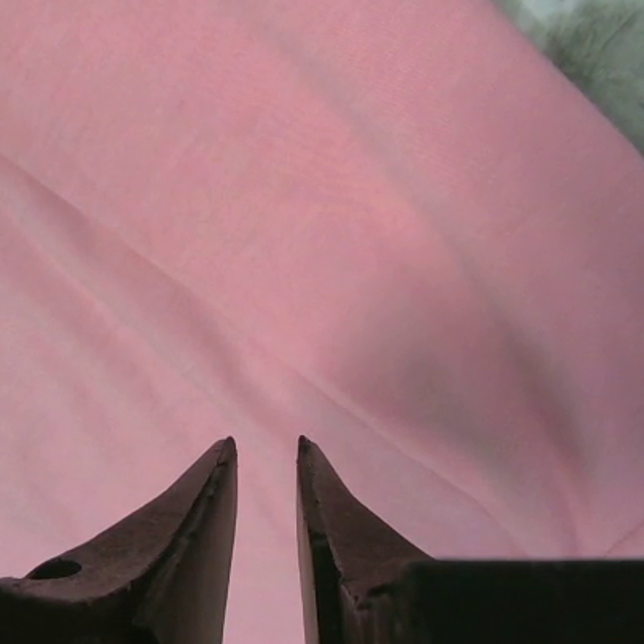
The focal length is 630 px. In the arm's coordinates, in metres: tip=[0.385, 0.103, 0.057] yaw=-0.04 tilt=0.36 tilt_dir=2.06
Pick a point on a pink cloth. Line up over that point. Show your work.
Pink cloth: pixel (85, 239)
Spot straight below the gripper: (297, 364)
Error right in the image ≈ -0.060 m
Error up in the image ≈ 0.035 m
Image right, in the arm's axes = (cos(yaw), sin(yaw)) = (cos(-0.04), sin(-0.04)) = (0.999, -0.040)
Image up, in the arm's axes = (-sin(yaw), cos(yaw)) = (0.040, 0.999)
Move = error right × image right + error up × image up = -0.060 × (0.999, -0.040) + 0.035 × (0.040, 0.999) = (-0.059, 0.037) m
Target = tip + move = (0.385, 0.103) + (-0.059, 0.037) = (0.326, 0.140) m
Distance to move = √((-0.059)² + 0.037²) = 0.070 m
Lined up to begin with (within 0.02 m)? 0.070 ≥ 0.02, so no
